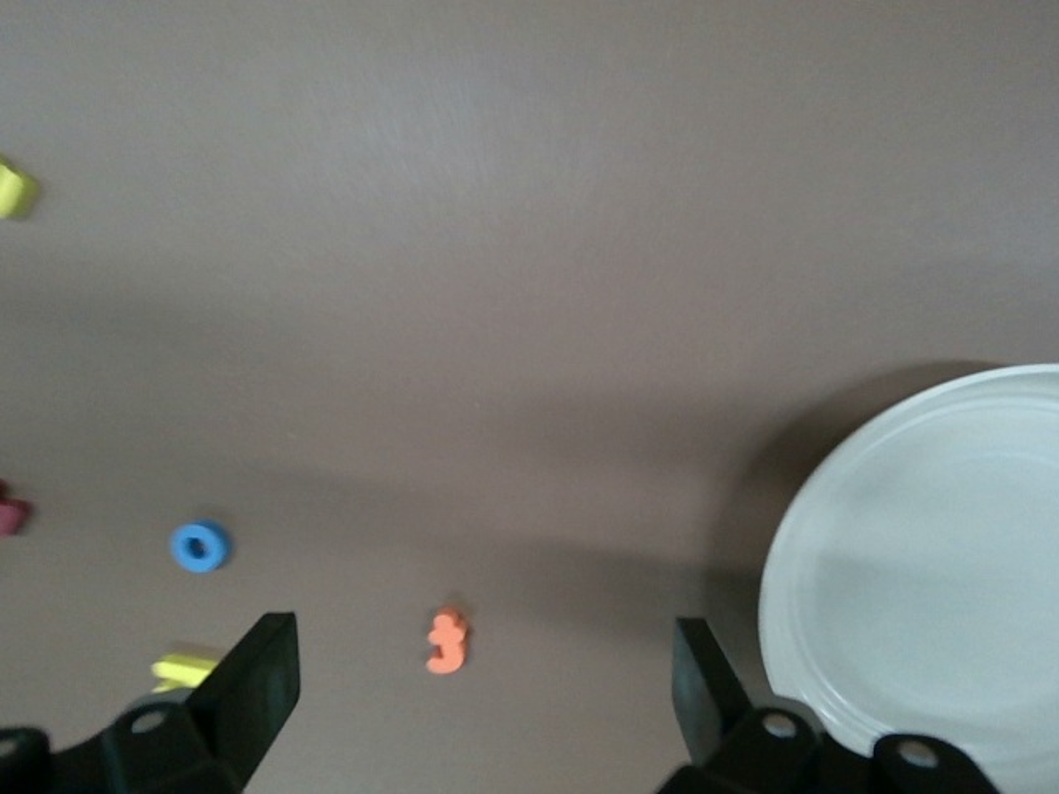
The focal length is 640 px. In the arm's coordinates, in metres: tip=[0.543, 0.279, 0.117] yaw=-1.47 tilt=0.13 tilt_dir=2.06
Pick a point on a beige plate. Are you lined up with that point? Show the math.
Beige plate: at (943, 564)
Going straight down, the gripper lands at: (540, 484)
Gap right in the image ≈ 0.173 m
Gap up in the image ≈ -0.030 m
Image right, in the arm's axes = (cos(yaw), sin(yaw)) = (cos(-1.47), sin(-1.47)) = (0.101, -0.995)
Image up, in the arm's axes = (-sin(yaw), cos(yaw)) = (0.995, 0.101)
Move = gap right · image right + gap up · image up = 0.173 · (0.101, -0.995) + (-0.030) · (0.995, 0.101) = (-0.012, -0.175) m
New position = tip + move = (0.543, 0.279) + (-0.012, -0.175) = (0.531, 0.104) m
Distance to move = √((-0.012)² + (-0.175)²) = 0.175 m
Lined up (within 0.02 m)? 0.175 ≥ 0.02, so no
